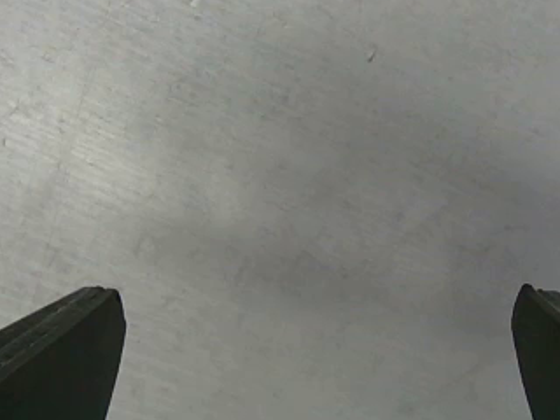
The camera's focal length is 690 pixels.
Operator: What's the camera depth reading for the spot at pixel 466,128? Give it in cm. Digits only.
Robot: 21.0
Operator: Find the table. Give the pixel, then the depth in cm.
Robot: 340,2, 20.0cm
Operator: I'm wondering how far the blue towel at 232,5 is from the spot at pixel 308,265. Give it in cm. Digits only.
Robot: not in frame
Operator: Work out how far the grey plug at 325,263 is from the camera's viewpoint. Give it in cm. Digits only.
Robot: not in frame
